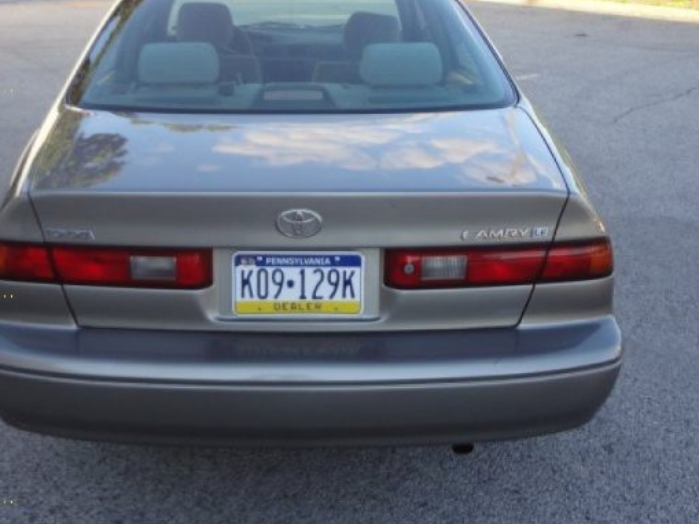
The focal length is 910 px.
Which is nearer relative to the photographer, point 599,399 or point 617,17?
point 599,399

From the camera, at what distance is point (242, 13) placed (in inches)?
170

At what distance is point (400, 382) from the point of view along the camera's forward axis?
2294 millimetres

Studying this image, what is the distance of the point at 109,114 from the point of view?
2.92 meters

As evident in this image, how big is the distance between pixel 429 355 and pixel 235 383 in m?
0.49

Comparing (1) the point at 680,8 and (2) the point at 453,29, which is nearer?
(2) the point at 453,29

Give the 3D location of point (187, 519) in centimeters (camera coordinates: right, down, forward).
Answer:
(-48, 77, 272)

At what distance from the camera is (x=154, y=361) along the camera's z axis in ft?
7.47

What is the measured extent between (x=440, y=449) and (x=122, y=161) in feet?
4.75

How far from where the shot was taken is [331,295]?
7.63 feet

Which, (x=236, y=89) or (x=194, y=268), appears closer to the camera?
(x=194, y=268)

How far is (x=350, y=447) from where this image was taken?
7.78ft

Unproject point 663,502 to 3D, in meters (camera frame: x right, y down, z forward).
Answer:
(0.95, 0.73, 2.89)

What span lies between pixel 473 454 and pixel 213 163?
1.37 metres

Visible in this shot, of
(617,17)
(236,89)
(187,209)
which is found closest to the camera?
(187,209)

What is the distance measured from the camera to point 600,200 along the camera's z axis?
590 cm

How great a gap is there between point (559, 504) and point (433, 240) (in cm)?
106

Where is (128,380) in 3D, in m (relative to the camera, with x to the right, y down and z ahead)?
(-0.55, 0.30, 2.26)

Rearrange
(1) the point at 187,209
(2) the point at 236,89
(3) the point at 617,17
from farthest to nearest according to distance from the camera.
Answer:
(3) the point at 617,17 → (2) the point at 236,89 → (1) the point at 187,209

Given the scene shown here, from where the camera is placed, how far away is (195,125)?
9.14 ft

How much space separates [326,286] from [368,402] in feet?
1.01

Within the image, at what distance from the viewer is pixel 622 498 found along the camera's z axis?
2.90 metres

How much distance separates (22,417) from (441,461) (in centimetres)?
138
